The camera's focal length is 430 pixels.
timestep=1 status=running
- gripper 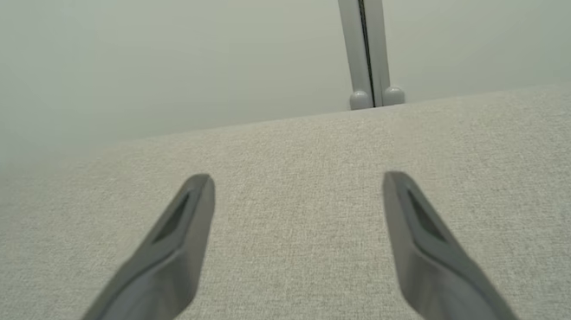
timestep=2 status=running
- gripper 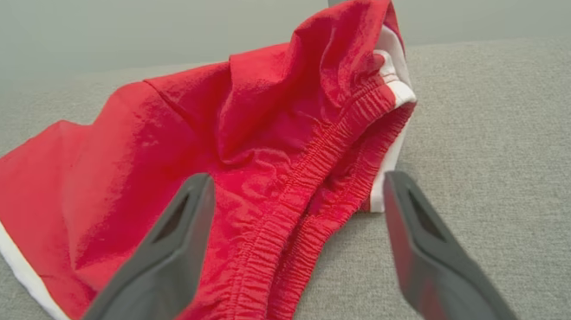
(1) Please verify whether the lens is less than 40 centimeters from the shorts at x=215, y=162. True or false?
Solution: true
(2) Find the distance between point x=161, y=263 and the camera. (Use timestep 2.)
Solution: Its depth is about 8.0 centimeters.
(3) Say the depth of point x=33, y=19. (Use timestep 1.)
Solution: I'd say 87.8 centimeters.
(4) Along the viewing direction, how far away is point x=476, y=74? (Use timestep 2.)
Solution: 38.3 centimeters, roughly.
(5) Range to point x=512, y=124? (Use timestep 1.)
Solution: Somewhere near 39.3 centimeters.
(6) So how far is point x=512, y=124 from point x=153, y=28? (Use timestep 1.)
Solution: About 69.9 centimeters.
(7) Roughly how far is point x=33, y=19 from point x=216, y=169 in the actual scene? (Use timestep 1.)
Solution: My estimate is 70.6 centimeters.
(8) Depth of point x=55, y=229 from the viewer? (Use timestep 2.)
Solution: 27.9 centimeters or so.
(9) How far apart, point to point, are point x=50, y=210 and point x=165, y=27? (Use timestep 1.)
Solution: They're about 51.5 centimeters apart.
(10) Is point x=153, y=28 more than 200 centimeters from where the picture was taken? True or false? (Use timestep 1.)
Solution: false
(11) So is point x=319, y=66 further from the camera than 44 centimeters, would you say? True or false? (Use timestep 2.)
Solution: false
